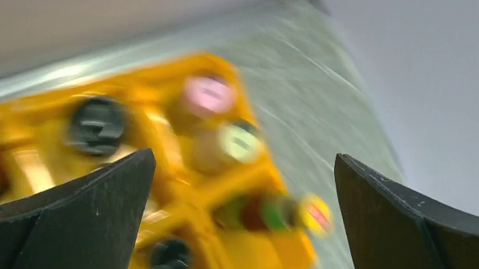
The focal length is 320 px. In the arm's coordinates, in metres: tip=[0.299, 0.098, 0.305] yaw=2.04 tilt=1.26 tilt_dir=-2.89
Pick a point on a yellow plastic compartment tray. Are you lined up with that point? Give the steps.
Yellow plastic compartment tray: pixel (253, 268)
Going straight down, the gripper lands at: (122, 195)
Offset right in the picture ≈ 0.187 m
Offset up in the picture ≈ -0.093 m
Picture right, in the arm's axes = (cos(yaw), sin(yaw)) = (cos(2.04), sin(2.04)) = (-0.452, 0.892)
Picture up, in the arm's axes = (-sin(yaw), cos(yaw)) = (-0.892, -0.452)
Move = offset right × picture right + offset up × picture up = 0.187 × (-0.452, 0.892) + (-0.093) × (-0.892, -0.452) = (-0.002, 0.209) m
Goal = tip + move = (0.299, 0.098) + (-0.002, 0.209) = (0.297, 0.307) m
Distance to move = √((-0.002)² + 0.209²) = 0.209 m
Lined up (within 0.02 m)? 0.209 ≥ 0.02, so no
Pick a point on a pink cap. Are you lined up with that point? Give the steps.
Pink cap: pixel (208, 94)
Going straight down, the gripper lands at: (122, 195)
Offset right in the picture ≈ 0.056 m
Offset up in the picture ≈ 0.106 m
Picture right, in the arm's axes = (cos(yaw), sin(yaw)) = (cos(2.04), sin(2.04)) = (-0.452, 0.892)
Picture up, in the arm's axes = (-sin(yaw), cos(yaw)) = (-0.892, -0.452)
Move = offset right × picture right + offset up × picture up = 0.056 × (-0.452, 0.892) + 0.106 × (-0.892, -0.452) = (-0.120, 0.002) m
Goal = tip + move = (0.299, 0.098) + (-0.120, 0.002) = (0.179, 0.100) m
Distance to move = √((-0.120)² + 0.002²) = 0.120 m
Lined up (within 0.02 m)? 0.120 ≥ 0.02, so no
